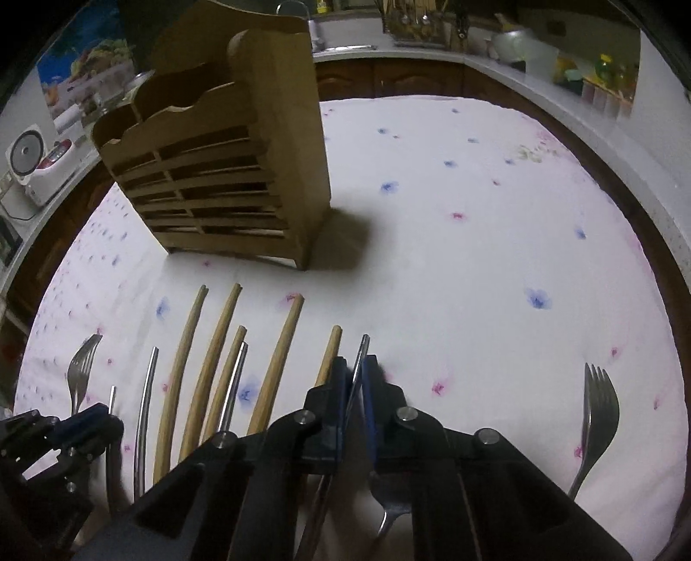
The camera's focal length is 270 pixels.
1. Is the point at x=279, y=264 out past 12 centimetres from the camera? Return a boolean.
True
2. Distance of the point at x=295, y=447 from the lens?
About 6.5 centimetres.
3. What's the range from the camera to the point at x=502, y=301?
About 13.6 centimetres.
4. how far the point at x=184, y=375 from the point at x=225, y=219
About 9.6 centimetres.
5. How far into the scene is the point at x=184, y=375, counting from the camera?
About 12.9 centimetres.
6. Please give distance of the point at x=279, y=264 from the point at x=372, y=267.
About 6.0 centimetres.
